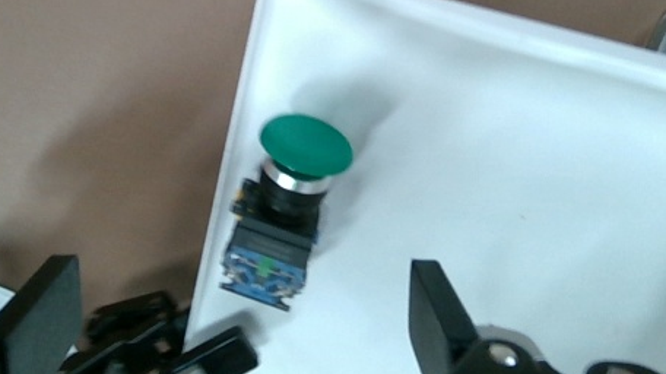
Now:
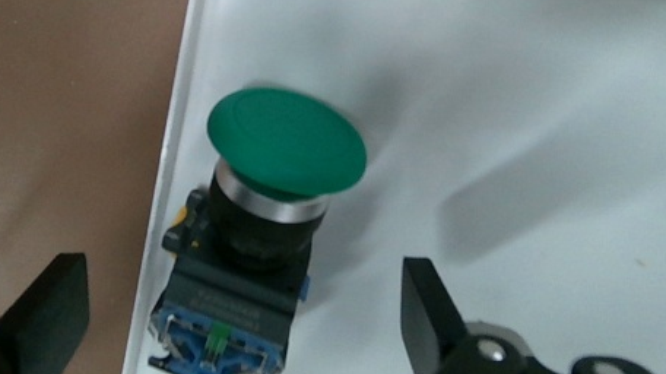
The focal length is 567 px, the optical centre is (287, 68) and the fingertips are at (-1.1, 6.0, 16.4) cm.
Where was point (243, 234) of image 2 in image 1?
[280, 201]
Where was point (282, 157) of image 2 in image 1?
[302, 155]
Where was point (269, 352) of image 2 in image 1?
[295, 275]
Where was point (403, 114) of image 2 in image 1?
[377, 129]
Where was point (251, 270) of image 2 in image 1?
[285, 223]
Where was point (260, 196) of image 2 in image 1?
[290, 178]
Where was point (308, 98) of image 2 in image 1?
[319, 120]
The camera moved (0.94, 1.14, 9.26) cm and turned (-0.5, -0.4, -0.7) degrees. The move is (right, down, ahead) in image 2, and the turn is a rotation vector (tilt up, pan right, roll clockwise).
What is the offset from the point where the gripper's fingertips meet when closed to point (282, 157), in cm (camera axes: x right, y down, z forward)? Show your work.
In image 1: (302, 155)
Lens distortion: small
With the camera's turn undone = (302, 155) rotated by (0.5, 0.4, 0.7) degrees = (305, 150)
Parallax in x = 305 - 282 = 23 px
Pixels from centre = 305 - 287 = 18 px
Depth = (focal length · move right - pixels from centre · move ahead) / parallax = (567 · 0.94 - 18 · 9.26) / 23 = (532.98 - 166.68) / 23 = 366.3 / 23 = 15.9 cm
Right of the camera = (x - centre x) · depth / focal length = (282 - 287) · 15.9 / 567 = -0.1 cm
Down from the camera = (y - centre y) · depth / focal length = (157 - 68) · 15.9 / 567 = 2.5 cm
From the fingertips = (right, down, depth) - fingertips = (-0.1, 2.5, 15.9) - (-1.1, 6.0, 16.4) = (1.0, -3.5, -0.5) cm
Between the fingers? no
